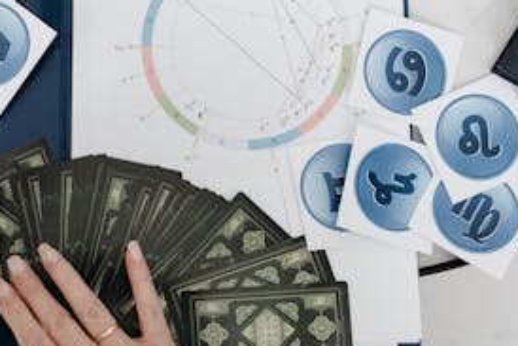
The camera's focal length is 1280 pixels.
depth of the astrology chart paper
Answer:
84.1 centimetres.
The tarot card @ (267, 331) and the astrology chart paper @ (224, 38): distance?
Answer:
19.3 centimetres.
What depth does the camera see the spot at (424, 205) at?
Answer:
83.7 centimetres.
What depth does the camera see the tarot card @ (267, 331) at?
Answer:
80.7 centimetres.
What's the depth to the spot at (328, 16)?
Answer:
84.2 centimetres.
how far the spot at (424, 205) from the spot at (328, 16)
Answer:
13.9 centimetres.
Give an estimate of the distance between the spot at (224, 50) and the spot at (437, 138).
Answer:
15.1 centimetres.
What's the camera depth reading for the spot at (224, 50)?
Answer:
84.1 centimetres.
